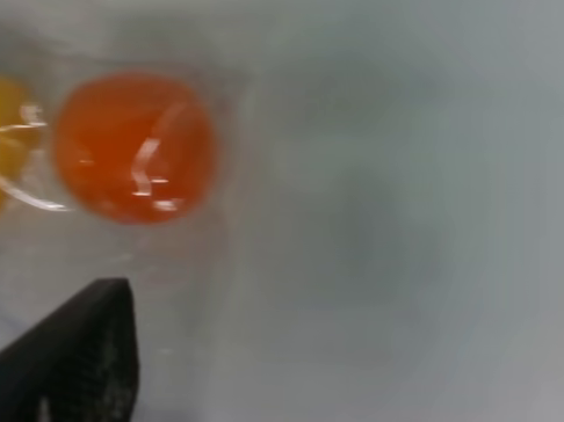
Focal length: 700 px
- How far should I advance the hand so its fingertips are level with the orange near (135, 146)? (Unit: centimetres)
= 20.6
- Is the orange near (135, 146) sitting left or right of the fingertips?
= left
